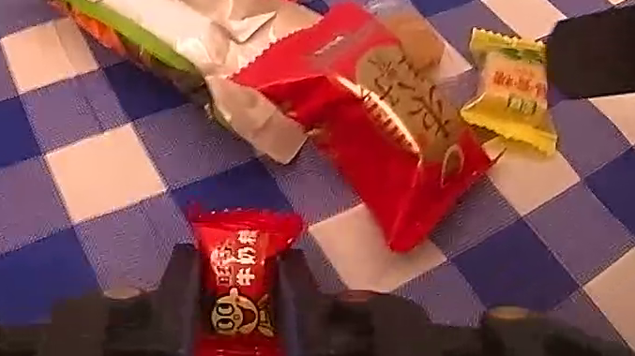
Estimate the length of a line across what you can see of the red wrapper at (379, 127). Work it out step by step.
Physical size: about 6.2 cm
Endpoints: (292, 34), (451, 204)
Size in pixels = sqrt((451 - 292)^2 + (204 - 34)^2) = 233 px
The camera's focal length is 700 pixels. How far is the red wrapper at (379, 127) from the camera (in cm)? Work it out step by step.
Depth = focal length * physical size / size in pixels = 700 * 6.2 / 233 = 18.6 cm
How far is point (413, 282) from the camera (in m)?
0.171
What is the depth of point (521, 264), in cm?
17.5
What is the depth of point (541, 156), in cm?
20.1
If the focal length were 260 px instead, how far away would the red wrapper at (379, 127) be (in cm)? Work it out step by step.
Depth = focal length * physical size / size in pixels = 260 * 6.2 / 233 = 6.9 cm
